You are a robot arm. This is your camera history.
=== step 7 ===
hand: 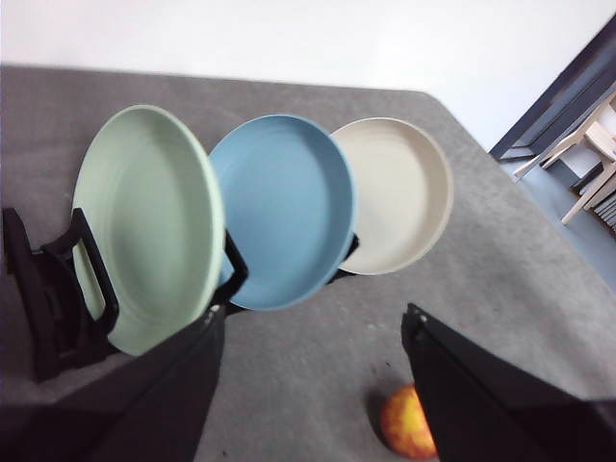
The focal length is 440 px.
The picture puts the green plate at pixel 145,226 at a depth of 38 centimetres.
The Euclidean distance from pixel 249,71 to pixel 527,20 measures 72 centimetres.
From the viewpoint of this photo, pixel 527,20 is 106 centimetres away.
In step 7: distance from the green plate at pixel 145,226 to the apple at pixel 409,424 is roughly 30 centimetres
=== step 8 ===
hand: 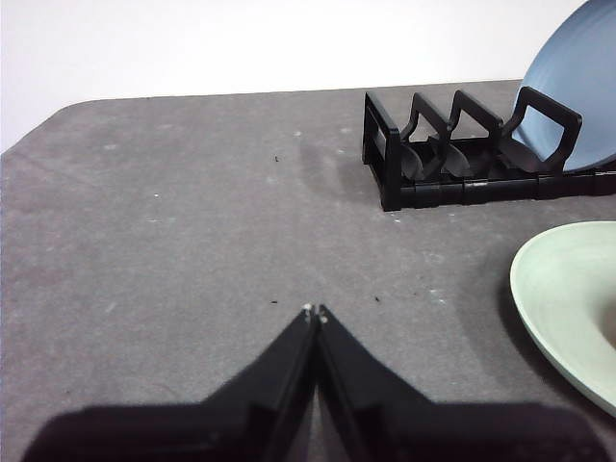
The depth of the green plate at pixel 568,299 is 30 centimetres.
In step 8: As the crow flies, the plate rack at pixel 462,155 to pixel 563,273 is 17 centimetres.
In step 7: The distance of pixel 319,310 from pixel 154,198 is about 25 centimetres.
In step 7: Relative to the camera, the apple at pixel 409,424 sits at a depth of 40 centimetres.
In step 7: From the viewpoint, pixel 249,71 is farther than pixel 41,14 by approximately 24 centimetres.
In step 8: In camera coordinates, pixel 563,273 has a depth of 32 centimetres.
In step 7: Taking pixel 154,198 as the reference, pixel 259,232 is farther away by 9 centimetres.
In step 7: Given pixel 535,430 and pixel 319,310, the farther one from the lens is pixel 319,310.
